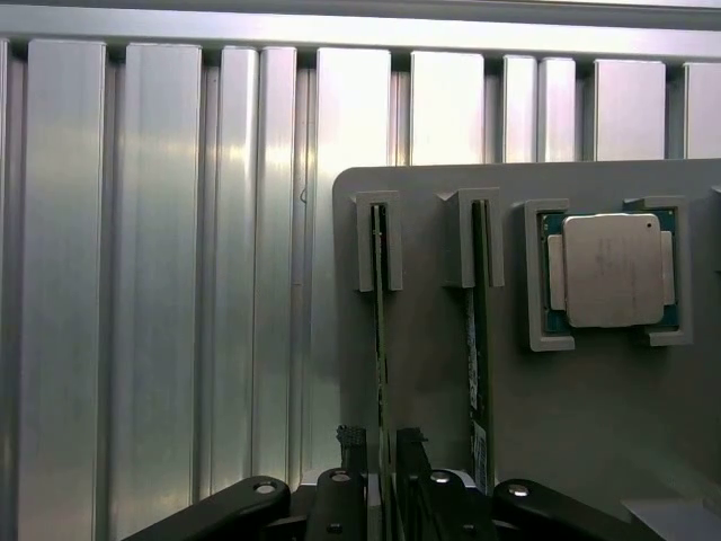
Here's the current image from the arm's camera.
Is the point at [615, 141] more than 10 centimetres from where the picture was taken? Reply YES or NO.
YES
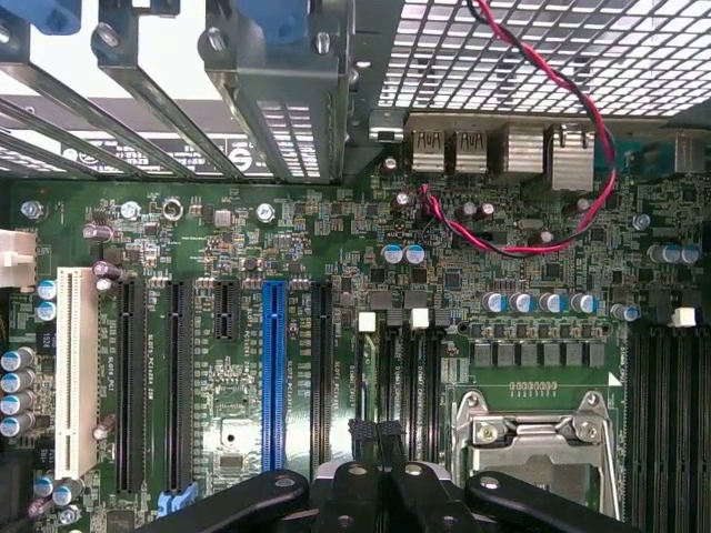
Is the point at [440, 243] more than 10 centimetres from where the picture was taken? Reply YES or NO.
YES
